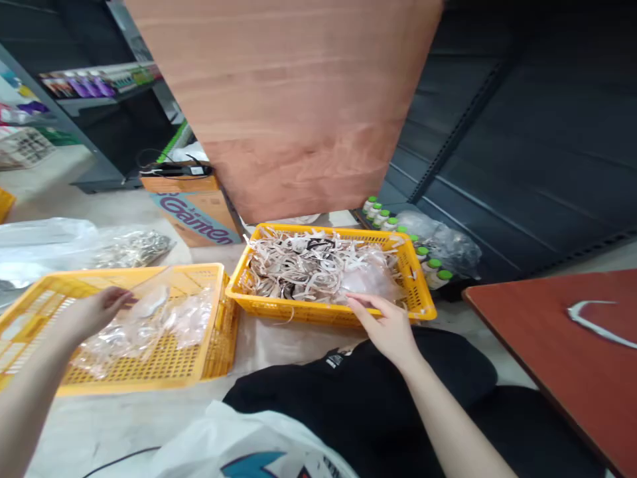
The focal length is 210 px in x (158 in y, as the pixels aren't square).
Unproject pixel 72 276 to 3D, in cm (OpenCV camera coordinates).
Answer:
(-88.6, 17.7, 65.3)

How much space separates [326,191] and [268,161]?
35.5 cm

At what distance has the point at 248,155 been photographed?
78.8 cm

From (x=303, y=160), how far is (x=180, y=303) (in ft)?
3.01

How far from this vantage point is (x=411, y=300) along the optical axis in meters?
0.74

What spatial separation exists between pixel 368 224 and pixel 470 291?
0.78m

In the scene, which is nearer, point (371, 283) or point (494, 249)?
point (371, 283)

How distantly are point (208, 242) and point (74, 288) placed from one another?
55.0 centimetres

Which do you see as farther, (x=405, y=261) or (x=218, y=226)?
(x=218, y=226)

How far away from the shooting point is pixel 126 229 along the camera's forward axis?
3.246ft

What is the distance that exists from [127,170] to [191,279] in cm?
157.9

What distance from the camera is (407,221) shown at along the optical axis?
41.67 inches

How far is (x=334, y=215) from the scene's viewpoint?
4.573ft

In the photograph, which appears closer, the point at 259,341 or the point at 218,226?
the point at 259,341

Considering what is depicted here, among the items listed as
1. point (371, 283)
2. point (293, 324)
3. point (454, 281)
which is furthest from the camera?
point (454, 281)

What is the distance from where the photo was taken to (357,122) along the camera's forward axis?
0.78 m

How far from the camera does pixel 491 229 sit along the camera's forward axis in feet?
3.03

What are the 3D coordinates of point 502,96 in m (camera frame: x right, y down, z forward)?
(0.588, -0.618, 0.758)

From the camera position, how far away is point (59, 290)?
2.176 ft

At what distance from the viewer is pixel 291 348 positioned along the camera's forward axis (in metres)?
0.76

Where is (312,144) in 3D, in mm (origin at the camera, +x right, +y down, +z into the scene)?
(-29, -490, 816)

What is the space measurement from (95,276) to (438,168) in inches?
62.31

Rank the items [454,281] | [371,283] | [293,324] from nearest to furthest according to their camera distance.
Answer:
[371,283]
[293,324]
[454,281]
